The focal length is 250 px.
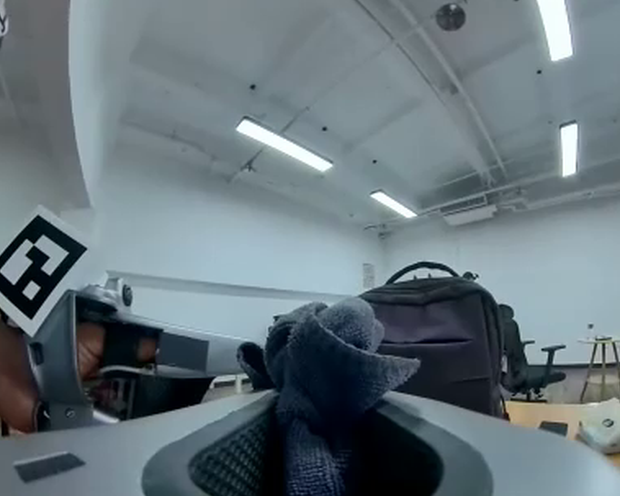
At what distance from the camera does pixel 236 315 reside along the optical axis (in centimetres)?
348.1

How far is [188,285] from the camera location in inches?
123.38

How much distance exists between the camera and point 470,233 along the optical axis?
4.413 m

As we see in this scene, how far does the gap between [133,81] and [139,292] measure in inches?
95.76

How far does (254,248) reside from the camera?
383.1 cm

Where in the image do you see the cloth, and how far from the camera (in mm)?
(318, 414), 80 mm

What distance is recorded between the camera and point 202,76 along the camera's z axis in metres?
2.266

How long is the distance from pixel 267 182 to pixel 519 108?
3884 mm

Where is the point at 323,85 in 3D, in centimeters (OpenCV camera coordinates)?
(13.2, -181.1, 251.8)

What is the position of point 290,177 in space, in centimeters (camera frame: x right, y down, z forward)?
(-33.3, -118.7, 411.2)

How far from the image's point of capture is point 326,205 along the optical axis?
4687mm

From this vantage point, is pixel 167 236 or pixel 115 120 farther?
pixel 167 236

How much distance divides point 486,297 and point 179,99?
10.810ft

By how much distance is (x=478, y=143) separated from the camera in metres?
3.201

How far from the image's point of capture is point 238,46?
202.3cm

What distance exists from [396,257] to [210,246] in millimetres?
4179

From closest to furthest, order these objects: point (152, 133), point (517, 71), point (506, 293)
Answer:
point (517, 71)
point (152, 133)
point (506, 293)

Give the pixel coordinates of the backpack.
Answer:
(437, 339)

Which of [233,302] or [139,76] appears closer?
[139,76]
